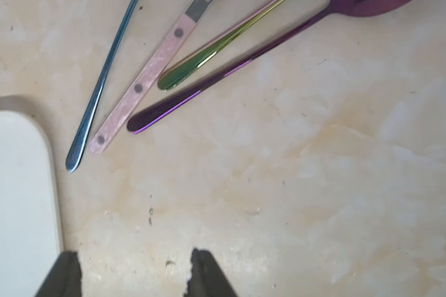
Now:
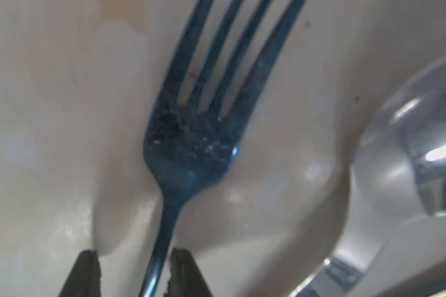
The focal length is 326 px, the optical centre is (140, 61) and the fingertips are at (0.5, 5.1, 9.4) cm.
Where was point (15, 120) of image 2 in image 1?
out of view
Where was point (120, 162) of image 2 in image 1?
out of view
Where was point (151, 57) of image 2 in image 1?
out of view
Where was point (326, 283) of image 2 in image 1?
[198, 1]
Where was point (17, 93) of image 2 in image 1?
out of view
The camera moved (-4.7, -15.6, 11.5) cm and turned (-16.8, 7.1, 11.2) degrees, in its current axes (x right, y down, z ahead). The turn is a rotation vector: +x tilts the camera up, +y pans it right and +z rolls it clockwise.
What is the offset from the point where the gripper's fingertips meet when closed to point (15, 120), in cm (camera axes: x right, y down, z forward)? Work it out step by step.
In image 1: out of view, so can't triangulate
Depth by eye ~ 8.8 cm
Right of the camera = (x - centre x) * depth / focal length = (15 - 140) * 8.8 / 326 = -3.4 cm
Down from the camera = (y - centre y) * depth / focal length = (120 - 61) * 8.8 / 326 = 1.6 cm
Offset = (right, down, depth) - fingertips = (-3.4, 1.6, 8.8) - (0.5, 5.1, 9.4) = (-3.9, -3.5, -0.6) cm
Between the fingers? no
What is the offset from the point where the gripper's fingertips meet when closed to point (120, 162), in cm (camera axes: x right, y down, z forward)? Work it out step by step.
In image 1: out of view, so can't triangulate
Depth by eye ~ 8.9 cm
Right of the camera ~ -0.6 cm
Down from the camera ~ 2.6 cm
Offset = (right, down, depth) - fingertips = (-0.6, 2.6, 8.9) - (0.5, 5.1, 9.4) = (-1.1, -2.5, -0.5) cm
Between the fingers? no
